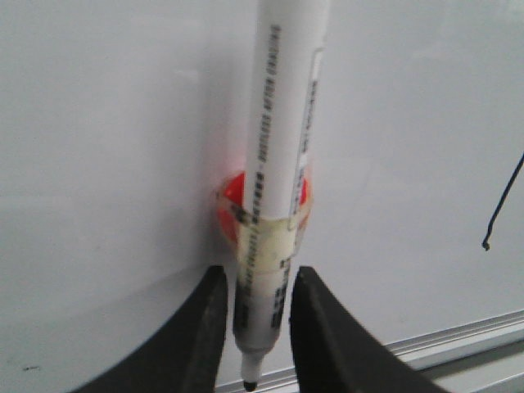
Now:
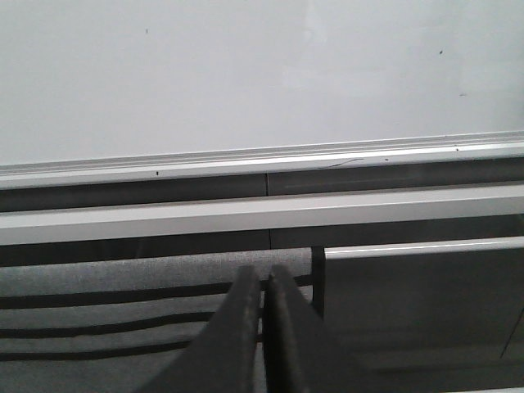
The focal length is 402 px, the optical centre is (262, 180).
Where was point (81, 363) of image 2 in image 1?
out of view
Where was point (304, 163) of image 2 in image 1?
out of view
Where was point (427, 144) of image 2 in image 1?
out of view
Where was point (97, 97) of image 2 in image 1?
out of view
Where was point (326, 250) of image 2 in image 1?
out of view
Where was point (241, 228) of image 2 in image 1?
out of view
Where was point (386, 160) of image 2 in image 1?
out of view
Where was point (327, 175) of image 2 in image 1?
out of view
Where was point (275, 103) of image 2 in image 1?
out of view
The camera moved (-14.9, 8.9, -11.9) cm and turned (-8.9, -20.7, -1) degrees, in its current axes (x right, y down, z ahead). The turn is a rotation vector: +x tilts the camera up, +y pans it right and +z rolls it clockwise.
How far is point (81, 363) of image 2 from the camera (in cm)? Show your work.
In image 1: out of view, so can't triangulate
Depth by eye ≈ 40.4 cm
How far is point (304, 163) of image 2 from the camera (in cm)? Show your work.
In image 1: out of view, so can't triangulate
Depth by eye ≈ 28.9 cm
